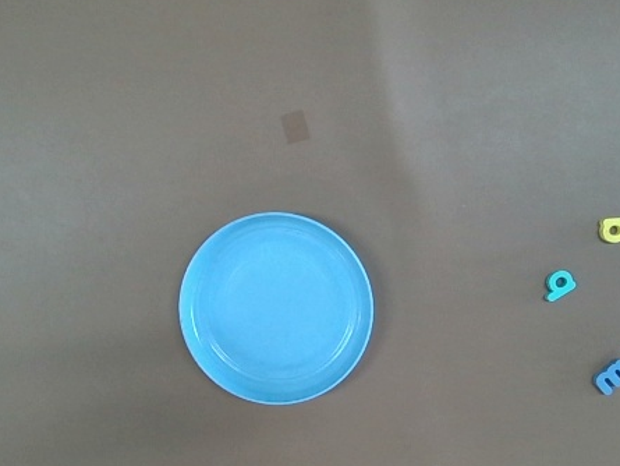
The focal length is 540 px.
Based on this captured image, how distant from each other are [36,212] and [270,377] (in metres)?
0.30

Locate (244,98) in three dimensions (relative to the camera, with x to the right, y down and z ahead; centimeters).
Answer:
(-6.7, -13.6, 56.3)

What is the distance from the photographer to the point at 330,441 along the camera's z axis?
570mm

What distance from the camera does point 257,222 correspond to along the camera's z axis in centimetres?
55.1

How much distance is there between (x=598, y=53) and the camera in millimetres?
548

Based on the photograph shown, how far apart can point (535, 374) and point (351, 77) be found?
14.29 inches

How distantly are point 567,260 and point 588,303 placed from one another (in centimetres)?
5.1

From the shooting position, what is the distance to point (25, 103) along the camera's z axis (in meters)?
0.57

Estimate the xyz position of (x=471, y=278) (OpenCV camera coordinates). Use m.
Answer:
(0.168, 0.048, 0.559)

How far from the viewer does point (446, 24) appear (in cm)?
55.3

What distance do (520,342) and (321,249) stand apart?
231 millimetres

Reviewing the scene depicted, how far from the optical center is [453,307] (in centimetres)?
56.1

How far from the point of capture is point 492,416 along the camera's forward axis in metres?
0.56

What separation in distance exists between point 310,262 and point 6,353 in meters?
0.35

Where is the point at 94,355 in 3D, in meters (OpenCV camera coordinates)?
(-0.236, 0.134, 0.579)

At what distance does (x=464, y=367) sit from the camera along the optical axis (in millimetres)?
562

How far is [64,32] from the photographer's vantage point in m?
0.57

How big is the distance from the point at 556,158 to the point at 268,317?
1.103 ft
